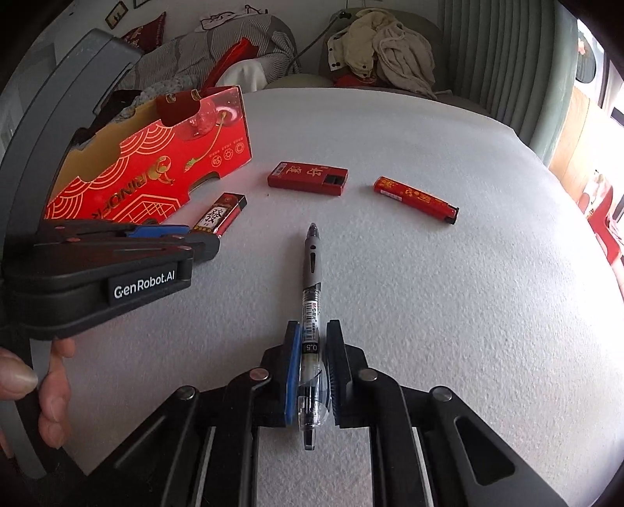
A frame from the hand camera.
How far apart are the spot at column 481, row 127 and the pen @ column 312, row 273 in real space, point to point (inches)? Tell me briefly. Roughly 20.2 in.
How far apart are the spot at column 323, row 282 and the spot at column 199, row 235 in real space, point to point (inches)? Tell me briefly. Roughly 3.4 in.
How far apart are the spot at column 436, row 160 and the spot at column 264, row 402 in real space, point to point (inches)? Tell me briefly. Roughly 11.7 in.
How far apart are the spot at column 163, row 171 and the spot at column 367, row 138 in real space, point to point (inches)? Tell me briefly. Roughly 9.5 in.
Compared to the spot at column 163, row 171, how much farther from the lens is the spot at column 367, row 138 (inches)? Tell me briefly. Depth difference is 4.3 in.
